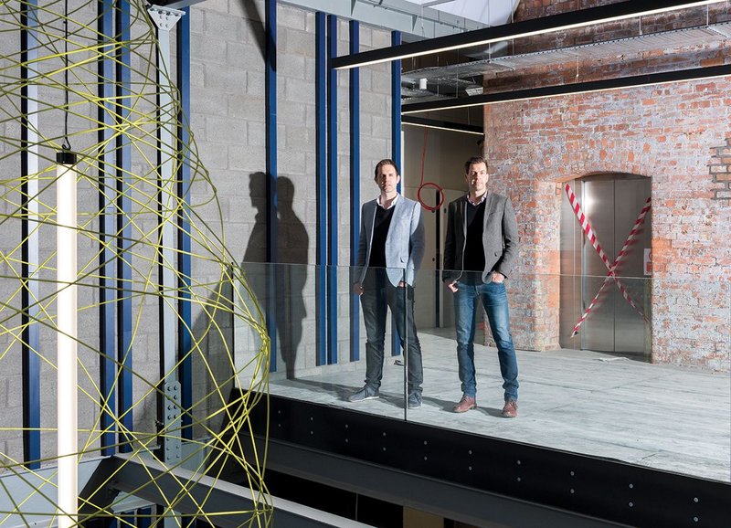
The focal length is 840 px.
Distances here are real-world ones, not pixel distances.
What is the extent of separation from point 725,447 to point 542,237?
18.1 ft

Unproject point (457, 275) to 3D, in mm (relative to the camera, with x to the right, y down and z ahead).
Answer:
(523, 65, 4797)

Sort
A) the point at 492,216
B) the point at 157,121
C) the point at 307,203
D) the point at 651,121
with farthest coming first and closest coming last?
the point at 651,121 → the point at 307,203 → the point at 492,216 → the point at 157,121

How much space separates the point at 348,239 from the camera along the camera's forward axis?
7215mm

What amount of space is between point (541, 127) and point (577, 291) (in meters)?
5.02

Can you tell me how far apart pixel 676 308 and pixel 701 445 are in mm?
656

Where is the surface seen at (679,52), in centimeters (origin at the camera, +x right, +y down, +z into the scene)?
(296, -199, 793)

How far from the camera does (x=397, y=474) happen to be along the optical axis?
5.20 m

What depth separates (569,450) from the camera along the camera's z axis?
436 cm

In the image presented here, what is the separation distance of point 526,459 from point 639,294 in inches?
42.9

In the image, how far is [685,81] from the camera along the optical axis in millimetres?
7949

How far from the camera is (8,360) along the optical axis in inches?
200

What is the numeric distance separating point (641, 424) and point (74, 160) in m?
3.61

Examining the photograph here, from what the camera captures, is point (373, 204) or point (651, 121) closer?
point (373, 204)

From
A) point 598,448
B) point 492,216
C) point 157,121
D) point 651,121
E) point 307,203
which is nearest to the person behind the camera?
point 157,121

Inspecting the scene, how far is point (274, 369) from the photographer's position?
5895 millimetres

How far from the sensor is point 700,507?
3.86 m

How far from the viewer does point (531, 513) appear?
4.49m

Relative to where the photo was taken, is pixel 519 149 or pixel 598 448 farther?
pixel 519 149

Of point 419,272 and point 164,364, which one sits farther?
point 164,364

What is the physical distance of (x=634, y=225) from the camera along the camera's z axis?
29.3ft

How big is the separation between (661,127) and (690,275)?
1.46 meters

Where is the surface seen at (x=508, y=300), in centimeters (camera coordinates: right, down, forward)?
(80, 21, 471)
